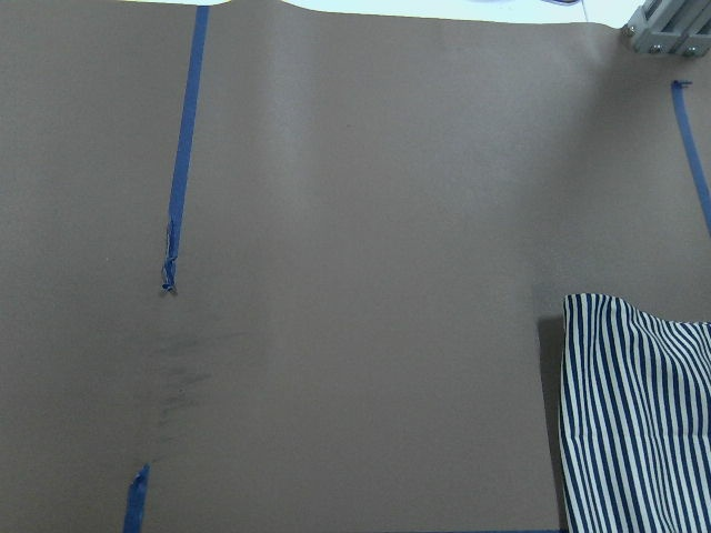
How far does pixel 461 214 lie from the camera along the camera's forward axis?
1.235ft

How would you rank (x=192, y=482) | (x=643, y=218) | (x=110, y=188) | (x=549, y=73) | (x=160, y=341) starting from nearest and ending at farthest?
1. (x=192, y=482)
2. (x=160, y=341)
3. (x=110, y=188)
4. (x=643, y=218)
5. (x=549, y=73)

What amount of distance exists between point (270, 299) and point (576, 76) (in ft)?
1.04

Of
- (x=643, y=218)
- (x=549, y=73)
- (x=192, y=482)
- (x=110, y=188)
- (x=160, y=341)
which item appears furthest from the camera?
(x=549, y=73)

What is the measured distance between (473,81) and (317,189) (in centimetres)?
16.4

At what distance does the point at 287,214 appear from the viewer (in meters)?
0.37

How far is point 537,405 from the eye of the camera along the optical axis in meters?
0.33

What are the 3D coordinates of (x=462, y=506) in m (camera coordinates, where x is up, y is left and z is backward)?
(-0.140, -0.063, -0.304)

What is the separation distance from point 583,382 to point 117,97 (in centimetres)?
39.1

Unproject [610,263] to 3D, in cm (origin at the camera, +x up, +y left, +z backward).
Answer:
(0.4, -18.3, -37.1)

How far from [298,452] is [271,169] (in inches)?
7.79

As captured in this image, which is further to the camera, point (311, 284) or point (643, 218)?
point (643, 218)

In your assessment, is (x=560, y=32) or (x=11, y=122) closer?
(x=11, y=122)

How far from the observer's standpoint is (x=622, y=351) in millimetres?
339

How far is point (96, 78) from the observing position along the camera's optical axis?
397mm

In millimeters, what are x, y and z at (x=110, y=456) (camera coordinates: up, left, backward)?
(-109, 143, -300)

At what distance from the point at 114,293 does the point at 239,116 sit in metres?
0.16

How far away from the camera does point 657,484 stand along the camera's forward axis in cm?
31.3

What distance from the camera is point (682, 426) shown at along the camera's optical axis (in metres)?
0.33

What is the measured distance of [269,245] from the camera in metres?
0.36

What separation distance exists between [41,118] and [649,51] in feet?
1.62

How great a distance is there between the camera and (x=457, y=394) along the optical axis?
328 millimetres

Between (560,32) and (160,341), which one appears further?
(560,32)
